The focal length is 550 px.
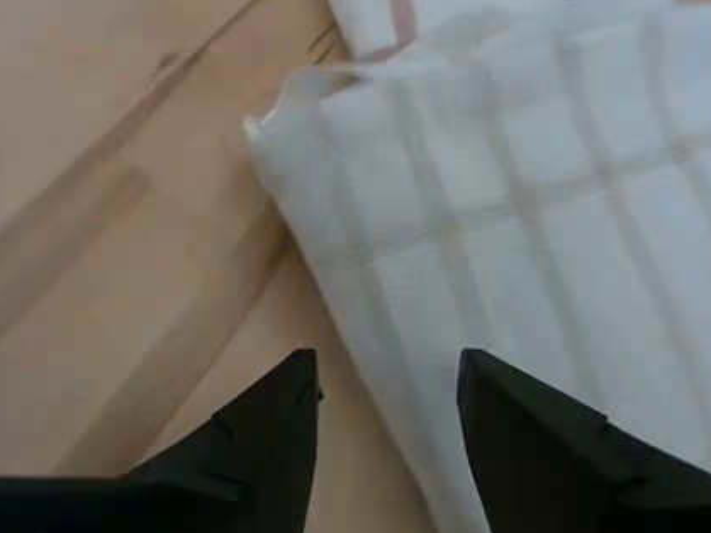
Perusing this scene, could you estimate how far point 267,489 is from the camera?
62 mm

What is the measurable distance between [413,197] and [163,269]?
0.204ft

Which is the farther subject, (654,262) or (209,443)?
(654,262)

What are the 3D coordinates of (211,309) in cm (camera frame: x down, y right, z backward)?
(1.1, -3.6, -13.3)

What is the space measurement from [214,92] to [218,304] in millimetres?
62

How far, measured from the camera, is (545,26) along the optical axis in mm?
140

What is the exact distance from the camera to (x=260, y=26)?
0.17 meters

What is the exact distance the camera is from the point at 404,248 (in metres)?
0.12

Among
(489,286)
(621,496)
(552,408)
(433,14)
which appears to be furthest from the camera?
(433,14)

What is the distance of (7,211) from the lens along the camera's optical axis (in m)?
0.12

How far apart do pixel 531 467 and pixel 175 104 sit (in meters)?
0.12

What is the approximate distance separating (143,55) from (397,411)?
0.379 feet

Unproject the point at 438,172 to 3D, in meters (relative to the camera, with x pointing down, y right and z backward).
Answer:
(-0.020, 0.017, -0.119)

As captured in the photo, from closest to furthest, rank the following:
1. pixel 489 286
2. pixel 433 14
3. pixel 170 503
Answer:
pixel 170 503
pixel 489 286
pixel 433 14

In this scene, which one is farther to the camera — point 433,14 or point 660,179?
point 433,14

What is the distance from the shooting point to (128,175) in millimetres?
136

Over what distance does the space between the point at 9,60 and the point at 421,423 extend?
132 millimetres

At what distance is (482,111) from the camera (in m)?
0.12

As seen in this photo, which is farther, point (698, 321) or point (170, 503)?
point (698, 321)

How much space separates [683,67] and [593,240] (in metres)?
0.05

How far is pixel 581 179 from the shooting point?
4.92 inches

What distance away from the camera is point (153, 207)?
13.5 cm

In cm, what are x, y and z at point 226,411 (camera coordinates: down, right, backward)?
(2.0, -1.8, -7.5)
